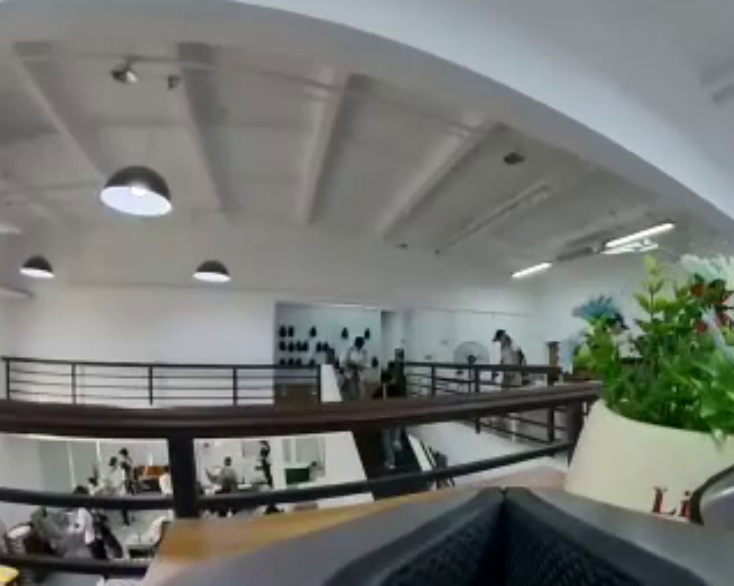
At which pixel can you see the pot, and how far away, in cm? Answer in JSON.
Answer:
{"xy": [661, 451], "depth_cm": 10.6}

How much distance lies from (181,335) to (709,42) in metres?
7.968

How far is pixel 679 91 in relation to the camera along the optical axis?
5.482 feet

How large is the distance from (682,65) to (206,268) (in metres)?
6.130

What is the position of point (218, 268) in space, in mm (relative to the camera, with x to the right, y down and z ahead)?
(-2230, -367, 5491)

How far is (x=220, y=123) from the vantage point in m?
4.104

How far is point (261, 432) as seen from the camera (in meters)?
0.845

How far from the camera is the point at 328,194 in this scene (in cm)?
584.4

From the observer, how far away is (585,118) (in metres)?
1.276

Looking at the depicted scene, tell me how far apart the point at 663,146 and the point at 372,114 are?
3.009m

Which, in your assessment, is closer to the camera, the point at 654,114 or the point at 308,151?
the point at 654,114

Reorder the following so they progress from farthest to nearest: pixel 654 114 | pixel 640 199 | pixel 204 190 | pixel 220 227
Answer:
pixel 220 227 > pixel 204 190 > pixel 640 199 > pixel 654 114

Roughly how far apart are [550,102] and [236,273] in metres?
6.128

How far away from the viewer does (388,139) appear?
4208 millimetres

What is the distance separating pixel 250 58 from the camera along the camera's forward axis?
10.030 feet

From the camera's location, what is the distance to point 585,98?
1.310m

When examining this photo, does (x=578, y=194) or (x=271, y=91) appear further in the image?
(x=578, y=194)

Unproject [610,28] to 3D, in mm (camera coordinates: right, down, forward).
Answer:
(1312, -1713, 1525)
